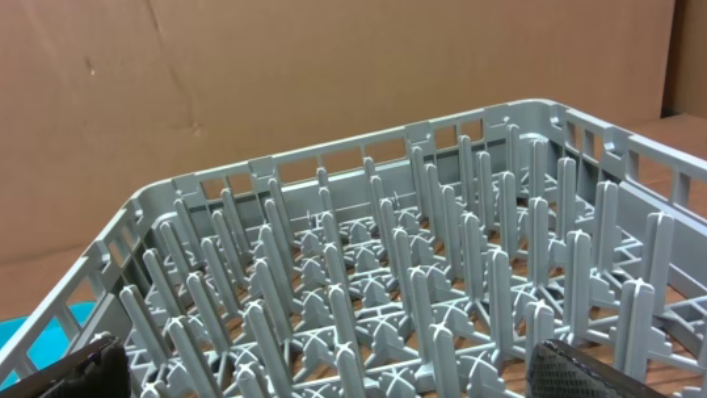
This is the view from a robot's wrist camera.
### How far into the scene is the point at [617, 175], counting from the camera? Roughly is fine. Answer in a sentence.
The camera sees the point at [617, 175] at a depth of 0.39 metres.

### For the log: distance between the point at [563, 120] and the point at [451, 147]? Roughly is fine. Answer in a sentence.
The distance of the point at [563, 120] from the point at [451, 147] is about 0.12 metres.

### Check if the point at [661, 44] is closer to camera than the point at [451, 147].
No.

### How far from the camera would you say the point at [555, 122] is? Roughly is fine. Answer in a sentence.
By my estimate, the point at [555, 122] is 0.48 metres from the camera.

